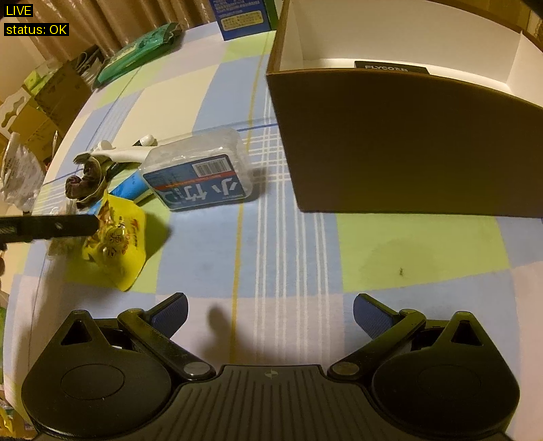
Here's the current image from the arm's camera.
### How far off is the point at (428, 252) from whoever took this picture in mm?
159

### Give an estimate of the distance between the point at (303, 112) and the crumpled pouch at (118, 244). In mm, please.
181

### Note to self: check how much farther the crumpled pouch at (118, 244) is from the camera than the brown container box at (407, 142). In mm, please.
82

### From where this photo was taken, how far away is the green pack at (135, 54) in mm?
383

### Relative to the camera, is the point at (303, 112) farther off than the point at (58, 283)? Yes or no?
no

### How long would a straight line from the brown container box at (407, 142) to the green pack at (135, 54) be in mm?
561

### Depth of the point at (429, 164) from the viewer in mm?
120

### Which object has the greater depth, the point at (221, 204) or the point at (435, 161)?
point at (221, 204)

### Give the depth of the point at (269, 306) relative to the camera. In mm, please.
169

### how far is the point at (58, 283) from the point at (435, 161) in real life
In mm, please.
370

